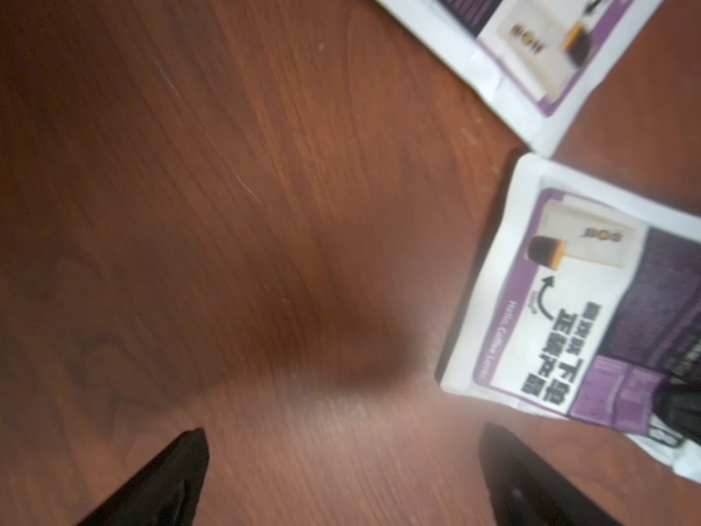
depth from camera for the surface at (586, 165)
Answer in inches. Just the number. 4.8
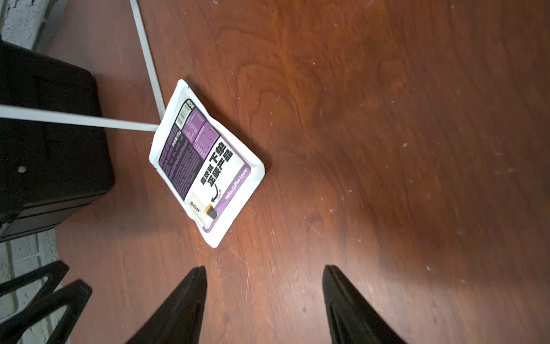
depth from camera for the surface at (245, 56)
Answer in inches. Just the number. 6.1
